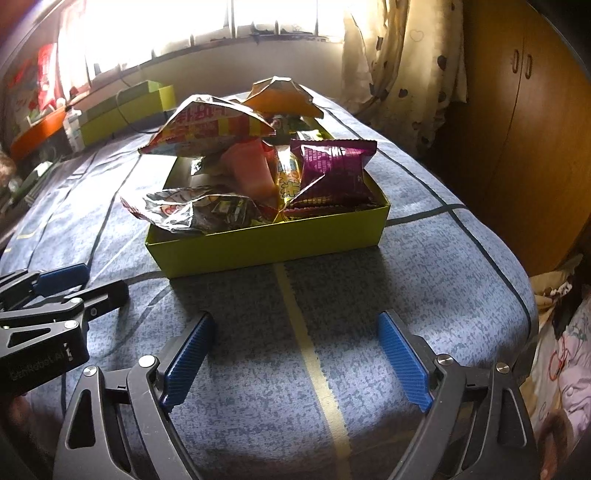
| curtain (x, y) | x=403, y=74 |
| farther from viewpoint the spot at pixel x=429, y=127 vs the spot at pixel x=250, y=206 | the spot at pixel x=429, y=127 |
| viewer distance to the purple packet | 13 cm |
